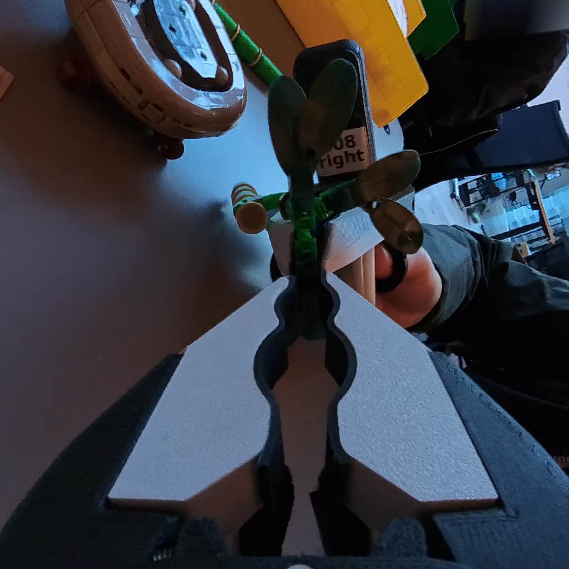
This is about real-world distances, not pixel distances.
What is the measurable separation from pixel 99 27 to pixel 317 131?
130 millimetres

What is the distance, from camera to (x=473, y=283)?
41.9 centimetres

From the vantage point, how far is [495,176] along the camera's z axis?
454.2 centimetres

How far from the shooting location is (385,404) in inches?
3.07

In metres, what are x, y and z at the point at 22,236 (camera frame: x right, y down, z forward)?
(-0.114, -0.020, 0.186)

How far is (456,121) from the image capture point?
1.07 meters

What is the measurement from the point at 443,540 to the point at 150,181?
0.796 ft

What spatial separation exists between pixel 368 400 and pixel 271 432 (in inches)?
0.83

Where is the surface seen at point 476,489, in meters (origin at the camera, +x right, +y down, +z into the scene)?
(0.032, 0.034, 0.061)

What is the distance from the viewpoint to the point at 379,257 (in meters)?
0.24

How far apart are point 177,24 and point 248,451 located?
233 millimetres

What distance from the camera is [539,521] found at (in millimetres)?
55

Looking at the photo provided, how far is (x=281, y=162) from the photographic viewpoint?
14.0 centimetres

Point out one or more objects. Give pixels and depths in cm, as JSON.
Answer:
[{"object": "green lego sprig", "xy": [301, 229], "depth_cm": 15.0}]

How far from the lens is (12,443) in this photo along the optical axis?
0.520 feet
